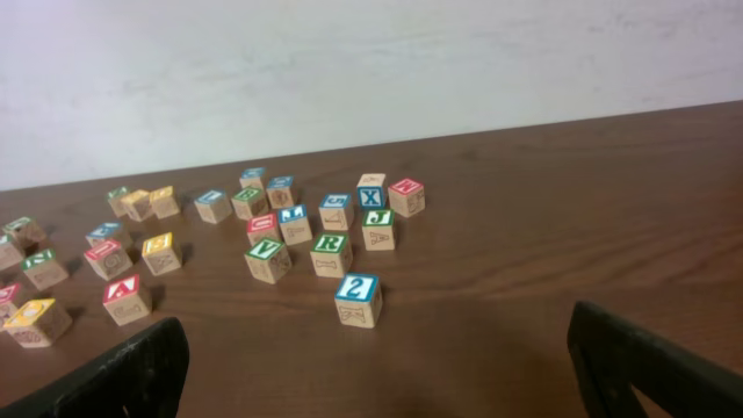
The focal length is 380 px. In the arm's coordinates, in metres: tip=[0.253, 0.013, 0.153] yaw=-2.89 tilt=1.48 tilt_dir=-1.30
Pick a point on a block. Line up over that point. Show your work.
Block: pixel (360, 289)
Going straight down, the gripper lands: below the image
Offset right in the image ≈ -0.027 m
Offset up in the image ≈ 0.162 m
Image right, in the arm's axes = (cos(yaw), sin(yaw)) = (cos(-2.89), sin(-2.89)) = (-0.969, -0.249)
Image up, in the arm's axes = (-sin(yaw), cos(yaw)) = (0.249, -0.969)
Move = offset right × image right + offset up × image up = -0.027 × (-0.969, -0.249) + 0.162 × (0.249, -0.969) = (0.067, -0.150) m
Target = tip + move = (0.253, 0.013) + (0.067, -0.150) = (0.320, -0.137) m
Distance to move = √(0.067² + (-0.150)²) = 0.164 m
Lined up before the move (within 0.02 m)? 0.164 ≥ 0.02, so no
